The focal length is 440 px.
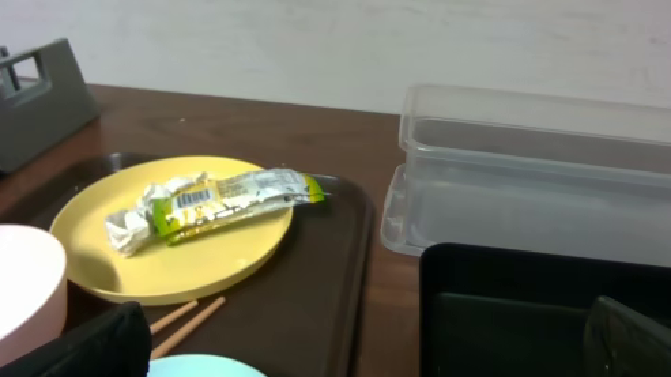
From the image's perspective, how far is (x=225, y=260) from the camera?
34.9 centimetres

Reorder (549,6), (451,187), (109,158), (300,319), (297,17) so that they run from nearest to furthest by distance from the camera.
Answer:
(300,319) < (451,187) < (109,158) < (549,6) < (297,17)

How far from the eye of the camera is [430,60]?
1.839 ft

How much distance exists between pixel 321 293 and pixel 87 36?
536 mm

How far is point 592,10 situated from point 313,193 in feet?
1.332

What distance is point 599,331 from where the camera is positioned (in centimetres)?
8.8

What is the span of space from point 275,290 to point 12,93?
0.350 metres

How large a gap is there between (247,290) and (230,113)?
1.065 feet

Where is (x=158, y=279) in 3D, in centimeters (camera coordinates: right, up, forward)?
(-13.0, -6.7, 33.2)

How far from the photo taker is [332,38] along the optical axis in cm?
56.9

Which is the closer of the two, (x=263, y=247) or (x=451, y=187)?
(x=451, y=187)

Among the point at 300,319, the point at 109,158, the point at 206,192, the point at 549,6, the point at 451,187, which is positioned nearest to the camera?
the point at 300,319

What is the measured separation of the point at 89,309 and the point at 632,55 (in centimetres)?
62.0

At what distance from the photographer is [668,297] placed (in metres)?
0.300

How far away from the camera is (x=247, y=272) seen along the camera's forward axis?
328 millimetres

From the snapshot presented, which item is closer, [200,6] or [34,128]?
[34,128]

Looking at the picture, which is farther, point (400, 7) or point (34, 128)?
point (400, 7)

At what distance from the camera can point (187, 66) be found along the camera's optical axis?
625 millimetres

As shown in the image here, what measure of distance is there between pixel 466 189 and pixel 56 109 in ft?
1.494

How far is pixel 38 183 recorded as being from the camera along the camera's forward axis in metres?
0.442

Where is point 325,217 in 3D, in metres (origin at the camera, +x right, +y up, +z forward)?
(-0.008, -0.026, 0.407)

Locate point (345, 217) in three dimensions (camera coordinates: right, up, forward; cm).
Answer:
(0.9, -2.6, 40.7)

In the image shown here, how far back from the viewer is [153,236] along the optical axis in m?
0.365
